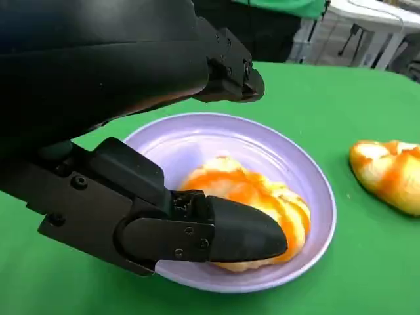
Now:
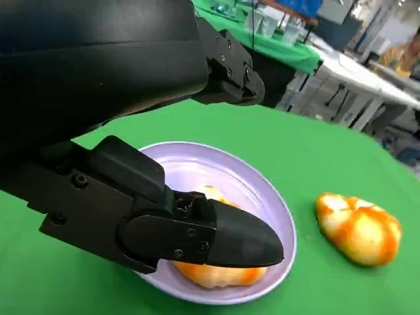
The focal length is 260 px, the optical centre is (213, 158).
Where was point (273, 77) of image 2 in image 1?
[277, 31]
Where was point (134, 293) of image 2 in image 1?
[155, 291]
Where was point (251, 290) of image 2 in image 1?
[291, 266]
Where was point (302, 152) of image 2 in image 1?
[323, 103]
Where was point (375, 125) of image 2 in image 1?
[397, 66]
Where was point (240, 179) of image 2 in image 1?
[257, 143]
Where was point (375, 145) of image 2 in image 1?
[406, 81]
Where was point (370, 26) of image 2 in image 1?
out of view
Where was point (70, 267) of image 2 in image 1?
[78, 273]
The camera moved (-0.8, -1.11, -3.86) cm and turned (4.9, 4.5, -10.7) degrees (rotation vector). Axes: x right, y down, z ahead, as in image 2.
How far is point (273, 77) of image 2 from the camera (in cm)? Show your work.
Match in image 1: (277, 31)
Lens distortion: small
Corrected for the turn = (277, 31) rotated by (-4.9, -4.5, 10.7) degrees = (273, 71)
Disparity in y = 71 - 77 = -6 px, too small to triangulate
Depth: about 93.3 cm
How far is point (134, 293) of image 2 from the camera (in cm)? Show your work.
Match in image 1: (155, 291)
Lens distortion: small
Corrected for the turn = (155, 291) rotated by (-4.9, -4.5, 10.7) degrees = (102, 308)
Disparity in x = 102 - 134 = -32 px
Pixels from centre = 102 - 213 = -111 px
Depth = (focal length * move right - pixels from centre * move ahead) / disparity = (260 * (-0.8) - (-111) * (-3.86)) / (-32) = (-208 - 428.46) / (-32) = -636.46 / (-32) = 19.9 cm
